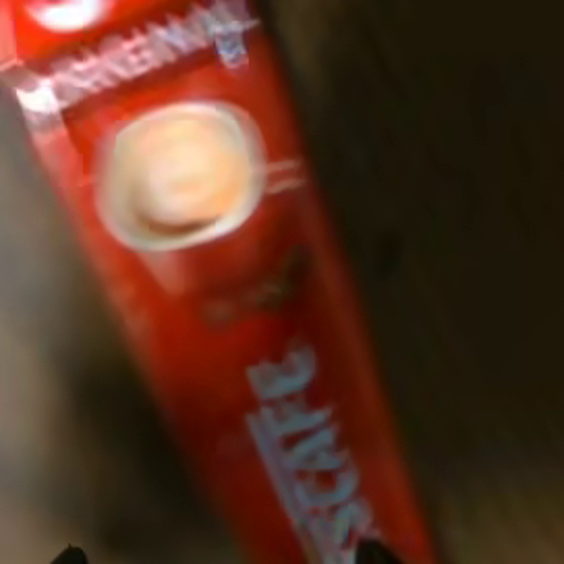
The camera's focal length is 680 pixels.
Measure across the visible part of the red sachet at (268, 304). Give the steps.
True size ≈ 3.2 cm
Endpoints: (142, 368), (345, 267)
Size in the image = sqrt((345 - 142)^2 + (368 - 267)^2) = 227 px
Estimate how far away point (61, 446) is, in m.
0.099
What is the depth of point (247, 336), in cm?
8.9
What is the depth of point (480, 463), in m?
0.115
